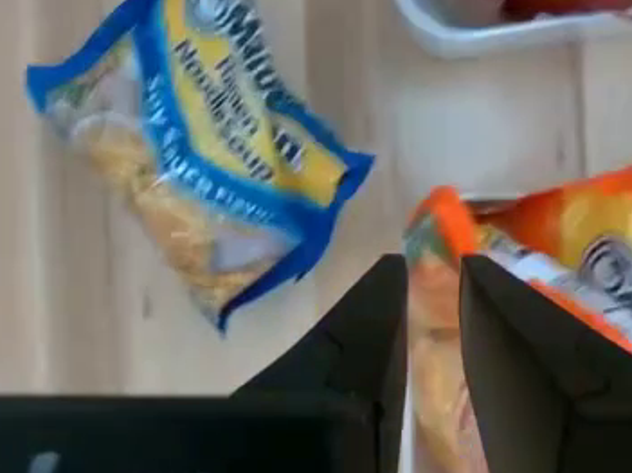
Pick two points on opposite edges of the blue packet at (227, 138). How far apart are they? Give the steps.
True span ≈ 13.7 cm
Opposite edges: (118, 6), (323, 254)
Span in the image = √((323 - 118)² + (254 - 6)²) = 322 px
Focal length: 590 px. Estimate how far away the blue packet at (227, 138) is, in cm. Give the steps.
Depth = focal length × true span / span in the image = 590 × 13.7 / 322 = 25.1 cm
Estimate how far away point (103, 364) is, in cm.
27.9
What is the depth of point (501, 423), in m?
0.081
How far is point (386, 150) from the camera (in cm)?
27.8
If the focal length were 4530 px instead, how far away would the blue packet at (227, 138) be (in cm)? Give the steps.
Depth = focal length × true span / span in the image = 4530 × 13.7 / 322 = 192.7 cm
